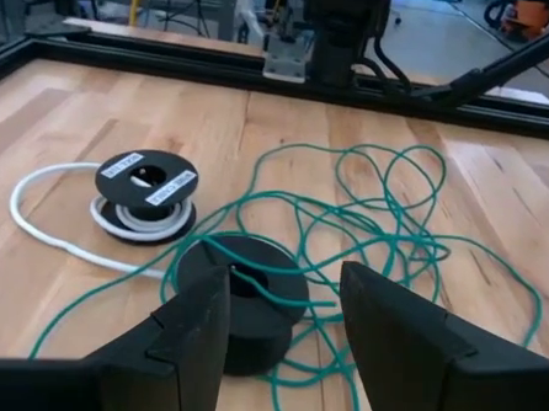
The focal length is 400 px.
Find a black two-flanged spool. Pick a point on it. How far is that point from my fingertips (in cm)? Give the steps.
Where the fingertips would meet: pixel (285, 284), depth ~ 11.0 cm
Black two-flanged spool: pixel (148, 179), depth ~ 27.9 cm
Forward = object depth - fingertip depth = 27.9 - 11.0 = 16.9 cm
Right of the fingertips ~ -8.0 cm
Down from the fingertips ~ -4.4 cm
Straight-line distance = sqrt(forward**2 + right**2 + down**2) = sqrt(16.9**2 + (-8.0)**2 + (-4.4)**2) = 19.2 cm
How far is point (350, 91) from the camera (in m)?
0.479
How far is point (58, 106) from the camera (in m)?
0.397
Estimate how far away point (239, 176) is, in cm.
34.1
